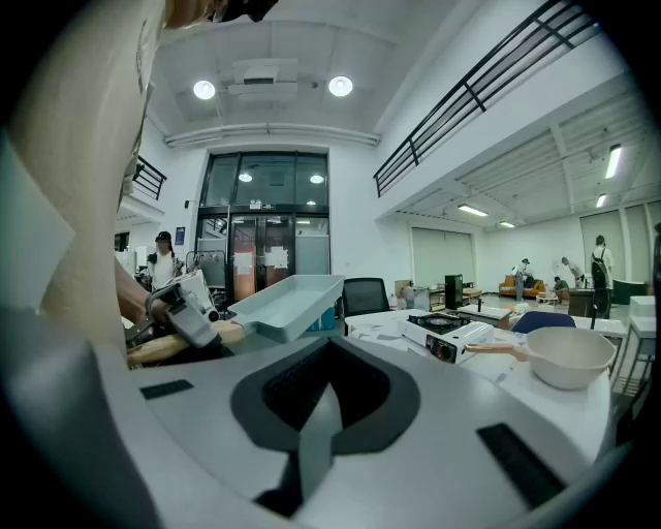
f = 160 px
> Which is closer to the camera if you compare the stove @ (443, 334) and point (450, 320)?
stove @ (443, 334)
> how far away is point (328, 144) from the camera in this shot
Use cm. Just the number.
384.8
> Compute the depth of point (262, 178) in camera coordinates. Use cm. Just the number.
374.8
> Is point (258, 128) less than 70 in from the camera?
No
